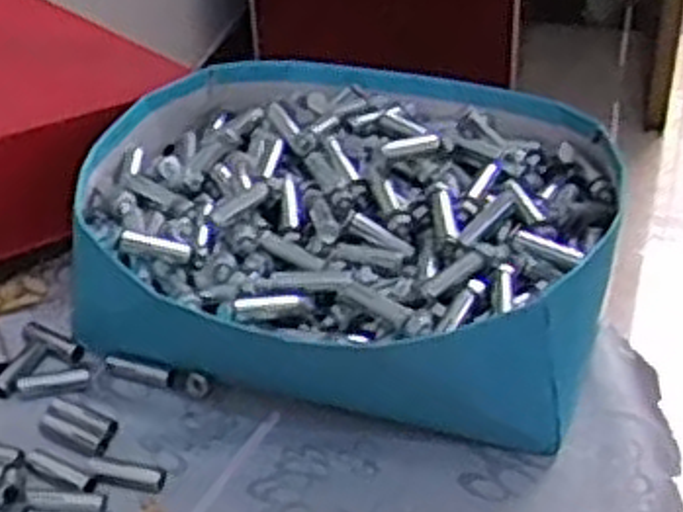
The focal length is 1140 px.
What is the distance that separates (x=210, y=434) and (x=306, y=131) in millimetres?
193

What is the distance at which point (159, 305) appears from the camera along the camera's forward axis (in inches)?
22.35

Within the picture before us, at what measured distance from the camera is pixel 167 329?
0.59m

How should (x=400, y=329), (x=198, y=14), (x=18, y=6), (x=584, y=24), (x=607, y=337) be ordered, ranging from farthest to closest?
(x=584, y=24)
(x=198, y=14)
(x=18, y=6)
(x=607, y=337)
(x=400, y=329)

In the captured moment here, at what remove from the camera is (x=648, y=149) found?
101.46 inches

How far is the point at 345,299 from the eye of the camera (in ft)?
1.88

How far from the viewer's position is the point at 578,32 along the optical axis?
2.85 metres

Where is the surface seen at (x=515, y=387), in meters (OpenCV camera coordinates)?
(0.086, 0.065, 0.561)

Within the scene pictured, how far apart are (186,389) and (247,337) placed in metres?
0.09

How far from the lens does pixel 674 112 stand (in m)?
2.61

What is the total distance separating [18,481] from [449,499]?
21.3cm

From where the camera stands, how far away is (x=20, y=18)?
827mm

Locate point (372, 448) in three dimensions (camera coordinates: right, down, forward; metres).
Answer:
(0.016, 0.100, 0.593)

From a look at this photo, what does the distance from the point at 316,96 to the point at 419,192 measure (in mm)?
122

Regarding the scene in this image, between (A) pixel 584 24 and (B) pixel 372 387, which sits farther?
(A) pixel 584 24

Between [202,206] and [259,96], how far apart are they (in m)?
0.13

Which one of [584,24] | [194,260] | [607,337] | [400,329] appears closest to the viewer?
[400,329]

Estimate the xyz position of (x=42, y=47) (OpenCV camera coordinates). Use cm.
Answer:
(-20.5, -14.3, 78.1)

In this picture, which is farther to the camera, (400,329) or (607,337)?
(607,337)

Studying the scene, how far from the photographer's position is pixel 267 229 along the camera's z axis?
0.62m

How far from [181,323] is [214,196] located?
10.6 cm

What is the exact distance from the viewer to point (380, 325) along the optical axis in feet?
1.86

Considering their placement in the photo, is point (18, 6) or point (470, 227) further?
point (18, 6)
